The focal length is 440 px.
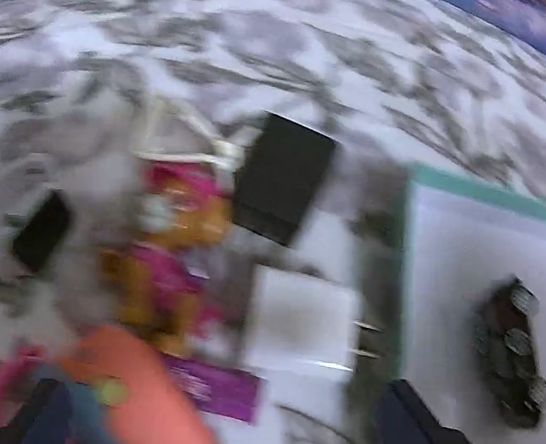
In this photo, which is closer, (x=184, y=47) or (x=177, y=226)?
(x=177, y=226)

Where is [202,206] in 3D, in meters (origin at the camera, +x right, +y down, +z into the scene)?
(-0.029, -0.007, 0.178)

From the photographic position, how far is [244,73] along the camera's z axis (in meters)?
0.260

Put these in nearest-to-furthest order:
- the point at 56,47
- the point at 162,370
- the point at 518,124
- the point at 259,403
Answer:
1. the point at 162,370
2. the point at 259,403
3. the point at 56,47
4. the point at 518,124

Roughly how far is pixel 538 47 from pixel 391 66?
22.0 centimetres

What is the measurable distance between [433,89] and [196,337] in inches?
9.05

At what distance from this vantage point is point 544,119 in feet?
0.983

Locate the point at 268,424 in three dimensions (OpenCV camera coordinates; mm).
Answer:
(0, 84, 168)

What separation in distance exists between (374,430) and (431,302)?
0.228 ft

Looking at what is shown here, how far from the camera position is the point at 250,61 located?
0.266m

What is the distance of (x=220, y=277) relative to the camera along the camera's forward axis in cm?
19.5

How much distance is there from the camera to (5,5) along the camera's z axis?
0.272 m

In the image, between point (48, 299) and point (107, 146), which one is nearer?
point (48, 299)

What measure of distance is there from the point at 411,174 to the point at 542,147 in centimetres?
16.5

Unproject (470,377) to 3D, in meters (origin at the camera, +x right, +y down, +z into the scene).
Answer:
(0.100, 0.073, 0.189)

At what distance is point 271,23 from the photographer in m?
0.271

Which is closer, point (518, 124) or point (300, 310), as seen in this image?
point (300, 310)

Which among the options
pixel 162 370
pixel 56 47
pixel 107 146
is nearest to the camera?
pixel 162 370

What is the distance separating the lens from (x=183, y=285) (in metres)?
0.169

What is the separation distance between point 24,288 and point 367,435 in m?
0.170

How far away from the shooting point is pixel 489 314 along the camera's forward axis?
0.604ft

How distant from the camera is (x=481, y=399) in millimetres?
185

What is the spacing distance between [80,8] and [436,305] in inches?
12.16
